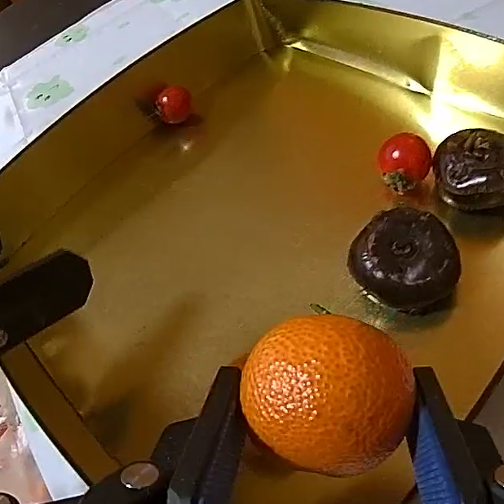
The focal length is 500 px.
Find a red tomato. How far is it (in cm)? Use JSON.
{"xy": [405, 157], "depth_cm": 23.4}
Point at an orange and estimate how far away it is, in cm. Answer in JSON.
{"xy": [328, 396], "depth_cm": 9.4}
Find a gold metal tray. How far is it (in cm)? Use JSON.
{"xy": [210, 227], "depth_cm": 26.4}
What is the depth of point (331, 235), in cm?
24.8
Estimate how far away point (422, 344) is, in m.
0.21
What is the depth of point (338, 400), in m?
0.09
